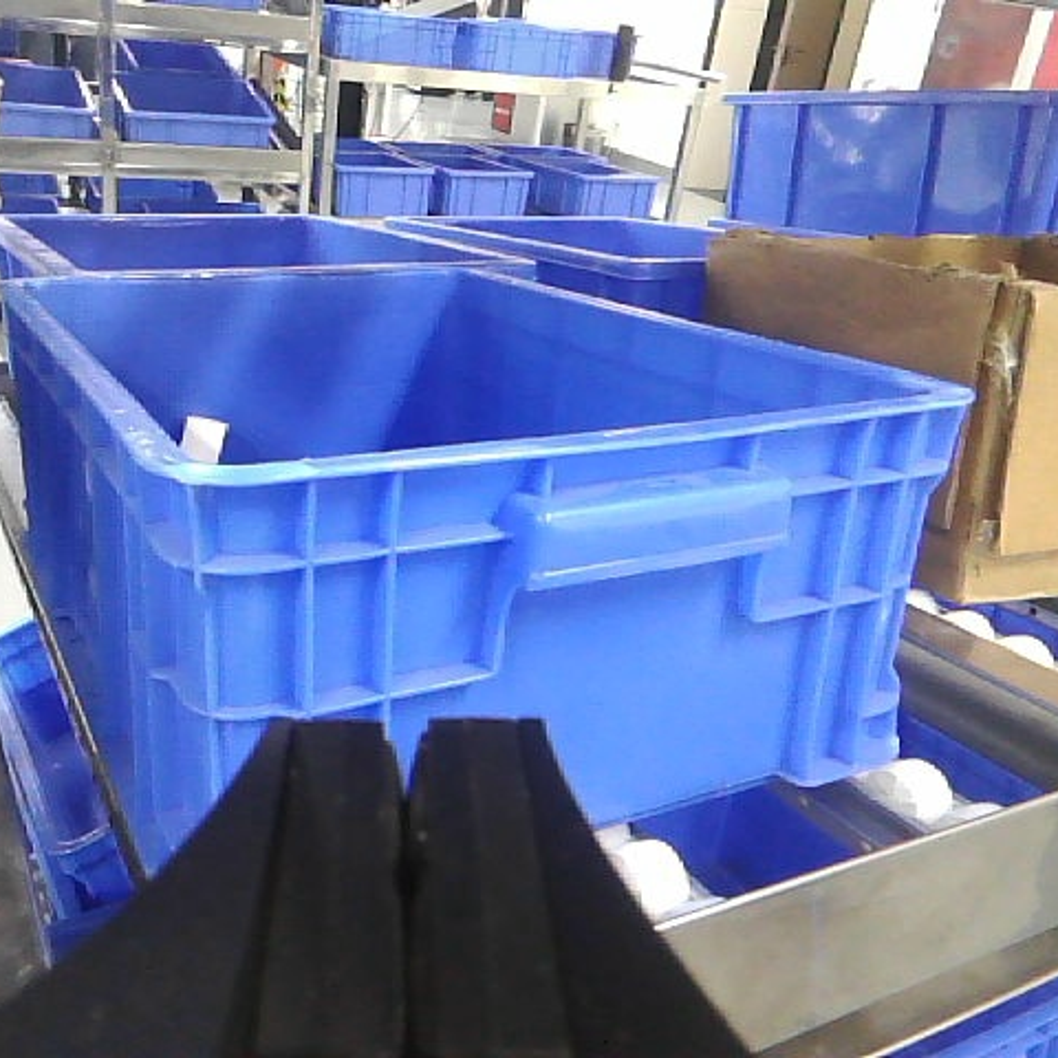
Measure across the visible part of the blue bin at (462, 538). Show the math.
Physical span ~ 41.6 cm
Edge pixels: (38, 576), (925, 498)
Span in the image = sqrt((925 - 38)**2 + (576 - 498)**2) = 890 px
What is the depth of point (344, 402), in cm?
73.5
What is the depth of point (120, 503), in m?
0.36
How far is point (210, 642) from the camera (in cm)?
31.1
